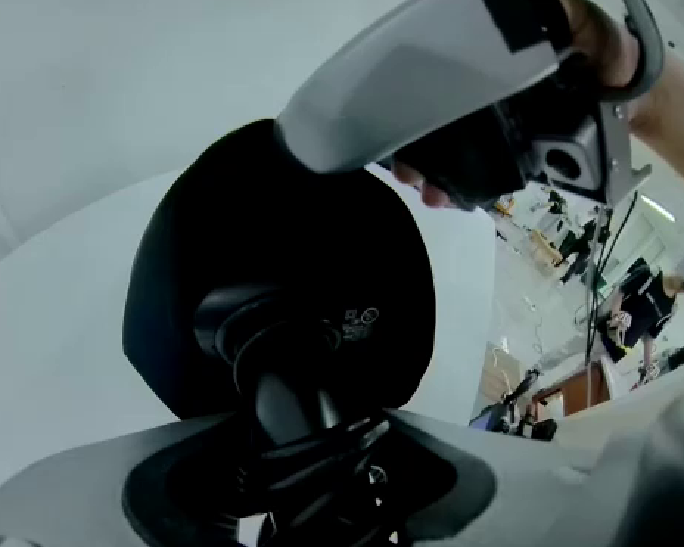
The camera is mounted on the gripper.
The picture puts the point at (114, 367) at a depth of one hundred eighteen millimetres.
As for the point at (496, 370) and the point at (121, 310), the farther away is the point at (496, 370).
Between the point at (134, 413) and the point at (120, 304), the more distant from the lens is the point at (120, 304).
Seen from the camera, the point at (118, 395) lies at a depth of one hundred six millimetres.
The estimated depth of the point at (425, 196) from the camera is one hundred five millimetres.
The segment joining the point at (496, 370) and the point at (120, 304) has a length of two thousand twenty-three millimetres.
